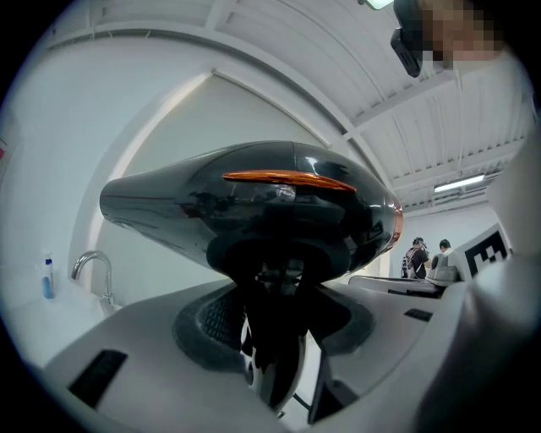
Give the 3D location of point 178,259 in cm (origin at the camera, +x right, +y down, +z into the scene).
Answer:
(-42.6, 19.7, 49.7)

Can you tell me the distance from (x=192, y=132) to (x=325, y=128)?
1326 mm

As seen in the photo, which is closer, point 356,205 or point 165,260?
point 356,205

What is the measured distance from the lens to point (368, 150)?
1.454 meters

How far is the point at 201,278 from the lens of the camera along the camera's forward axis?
1.765 feet

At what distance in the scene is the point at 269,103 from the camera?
3.213ft

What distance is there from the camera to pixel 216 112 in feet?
2.265

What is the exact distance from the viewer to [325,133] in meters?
1.265

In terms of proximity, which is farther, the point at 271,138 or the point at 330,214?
the point at 271,138

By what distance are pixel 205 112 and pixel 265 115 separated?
0.508 m

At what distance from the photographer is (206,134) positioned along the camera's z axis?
64.3cm

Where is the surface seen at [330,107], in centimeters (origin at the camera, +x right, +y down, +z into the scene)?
(62.2, -115.4, 104.1)

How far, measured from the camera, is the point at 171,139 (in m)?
0.529

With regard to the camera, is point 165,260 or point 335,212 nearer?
point 335,212

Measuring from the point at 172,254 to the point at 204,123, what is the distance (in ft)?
2.513

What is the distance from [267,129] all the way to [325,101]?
2.518ft

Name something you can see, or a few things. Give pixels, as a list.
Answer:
- hair dryer (253,208)

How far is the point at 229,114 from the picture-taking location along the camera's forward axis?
0.741 meters
